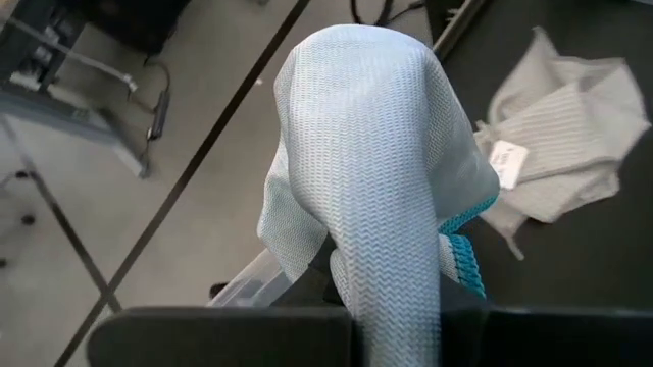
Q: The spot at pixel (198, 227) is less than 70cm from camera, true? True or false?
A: false
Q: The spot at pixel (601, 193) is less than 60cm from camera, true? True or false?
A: true
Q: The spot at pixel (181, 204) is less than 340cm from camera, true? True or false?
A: true
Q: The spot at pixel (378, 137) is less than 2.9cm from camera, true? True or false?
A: false
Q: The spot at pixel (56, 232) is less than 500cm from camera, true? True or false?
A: true
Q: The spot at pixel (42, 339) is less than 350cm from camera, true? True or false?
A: true
